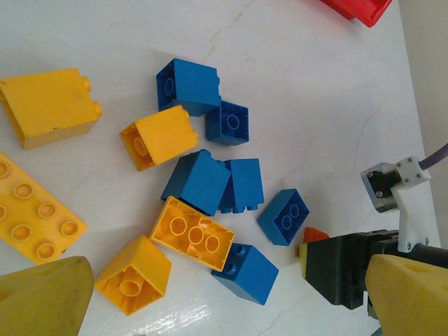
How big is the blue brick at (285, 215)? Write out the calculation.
Real span ~ 5.2 cm
Endpoints: (268, 238), (300, 196)
Span in the image = sqrt((300 - 268)**2 + (238 - 196)**2) = 53 px
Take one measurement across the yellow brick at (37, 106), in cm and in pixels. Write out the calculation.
Real span ~ 4.7 cm
Endpoints: (7, 116), (87, 92)
Span in the image = sqrt((87 - 7)**2 + (116 - 92)**2) = 84 px
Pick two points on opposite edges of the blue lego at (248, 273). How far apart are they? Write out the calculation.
Real span ~ 4.5 cm
Endpoints: (227, 257), (270, 290)
Span in the image = sqrt((270 - 227)**2 + (290 - 257)**2) = 54 px
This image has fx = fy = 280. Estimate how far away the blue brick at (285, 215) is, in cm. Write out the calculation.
Depth = focal length * real span / span in the image = 280 * 5.2 / 53 = 27.5 cm
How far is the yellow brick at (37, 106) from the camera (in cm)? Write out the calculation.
Depth = focal length * real span / span in the image = 280 * 4.7 / 84 = 15.7 cm
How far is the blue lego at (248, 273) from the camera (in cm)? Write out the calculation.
Depth = focal length * real span / span in the image = 280 * 4.5 / 54 = 23.3 cm
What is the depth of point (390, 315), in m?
0.081
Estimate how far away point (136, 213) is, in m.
0.197
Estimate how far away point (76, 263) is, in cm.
8.6
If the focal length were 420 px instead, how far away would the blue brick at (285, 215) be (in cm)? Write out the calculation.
Depth = focal length * real span / span in the image = 420 * 5.2 / 53 = 41.2 cm
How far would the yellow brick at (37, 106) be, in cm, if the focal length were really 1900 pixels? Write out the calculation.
Depth = focal length * real span / span in the image = 1900 * 4.7 / 84 = 106.3 cm
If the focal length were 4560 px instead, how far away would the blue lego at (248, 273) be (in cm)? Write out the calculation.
Depth = focal length * real span / span in the image = 4560 * 4.5 / 54 = 380.0 cm
